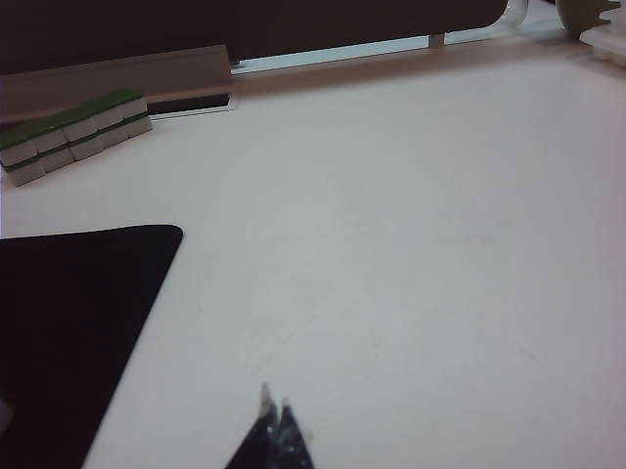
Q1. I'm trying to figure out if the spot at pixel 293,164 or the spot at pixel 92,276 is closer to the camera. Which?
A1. The spot at pixel 92,276.

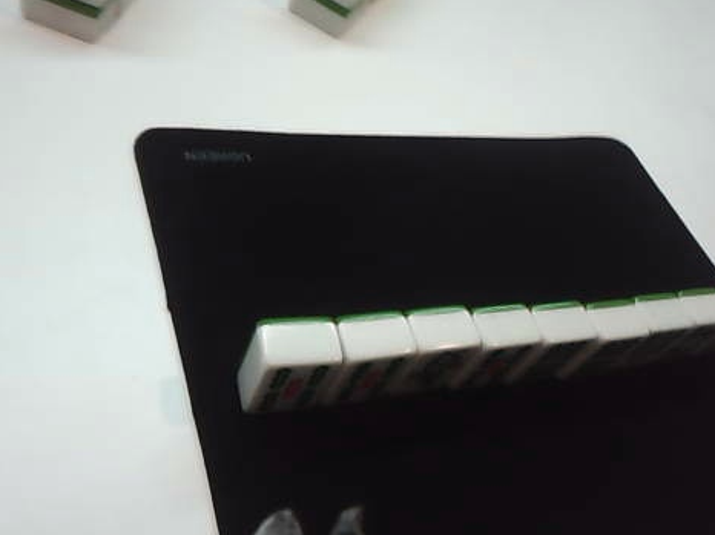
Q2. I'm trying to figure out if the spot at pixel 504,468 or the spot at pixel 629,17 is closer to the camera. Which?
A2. The spot at pixel 504,468.

